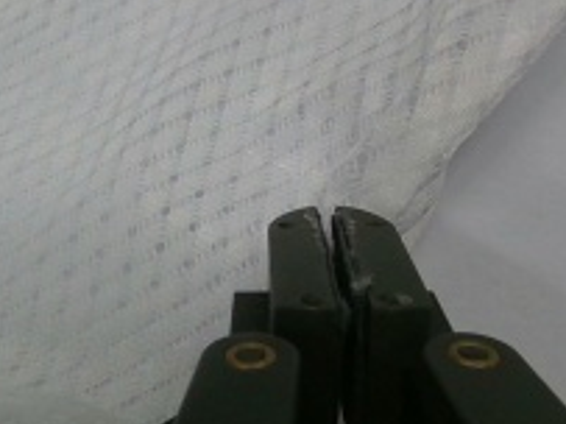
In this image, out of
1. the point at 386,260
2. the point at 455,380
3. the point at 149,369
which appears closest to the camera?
the point at 455,380

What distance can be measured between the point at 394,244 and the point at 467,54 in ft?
0.203

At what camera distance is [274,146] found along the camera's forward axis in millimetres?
133

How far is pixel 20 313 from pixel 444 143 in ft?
0.311

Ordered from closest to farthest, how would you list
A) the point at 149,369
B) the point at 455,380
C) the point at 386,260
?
the point at 455,380, the point at 386,260, the point at 149,369

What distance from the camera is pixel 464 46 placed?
13.5 cm

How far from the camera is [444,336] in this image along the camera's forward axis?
7.5 centimetres

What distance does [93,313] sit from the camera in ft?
0.400

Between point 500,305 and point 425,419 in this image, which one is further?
point 500,305

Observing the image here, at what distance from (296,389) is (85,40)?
0.116m

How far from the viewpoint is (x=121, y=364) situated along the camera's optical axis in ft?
0.386

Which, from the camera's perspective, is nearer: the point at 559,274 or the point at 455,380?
the point at 455,380

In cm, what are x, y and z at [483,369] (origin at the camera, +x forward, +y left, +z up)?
(6.8, -2.3, -1.8)

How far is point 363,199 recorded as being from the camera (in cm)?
12.3

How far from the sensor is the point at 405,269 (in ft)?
0.278

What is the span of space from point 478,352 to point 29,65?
0.421 feet

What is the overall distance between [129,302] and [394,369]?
6.3 centimetres

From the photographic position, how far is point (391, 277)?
0.083m

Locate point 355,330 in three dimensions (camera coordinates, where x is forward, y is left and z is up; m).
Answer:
(0.081, -0.010, -0.016)

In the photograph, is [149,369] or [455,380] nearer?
[455,380]

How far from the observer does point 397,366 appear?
0.077 m

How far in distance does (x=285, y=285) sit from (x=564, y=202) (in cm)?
7.8

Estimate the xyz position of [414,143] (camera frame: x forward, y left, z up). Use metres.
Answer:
(0.126, -0.027, 0.014)
